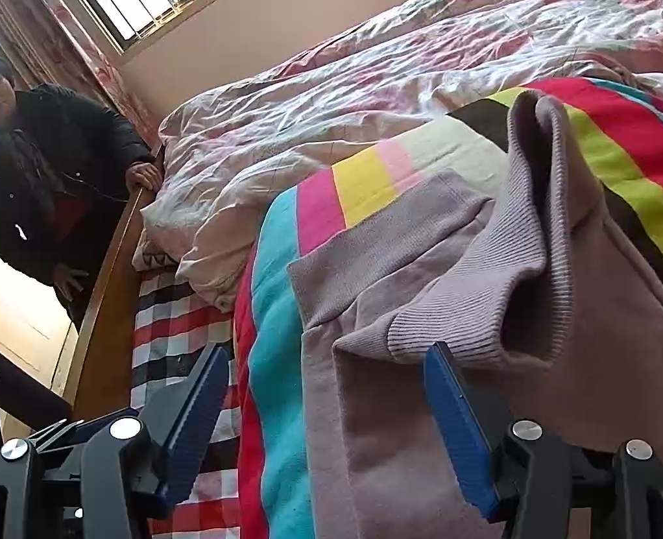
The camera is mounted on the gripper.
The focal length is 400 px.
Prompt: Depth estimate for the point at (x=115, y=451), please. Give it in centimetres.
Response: The camera is 6.6 cm from the point at (x=115, y=451).

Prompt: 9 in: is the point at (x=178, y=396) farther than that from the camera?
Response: No

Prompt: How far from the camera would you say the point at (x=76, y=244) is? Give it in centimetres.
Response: 106.0 cm from the camera.

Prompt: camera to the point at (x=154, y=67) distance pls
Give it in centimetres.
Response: 166.2 cm from the camera.

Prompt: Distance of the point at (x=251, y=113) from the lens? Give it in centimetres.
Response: That's 103.6 cm.

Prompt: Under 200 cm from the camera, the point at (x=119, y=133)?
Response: Yes

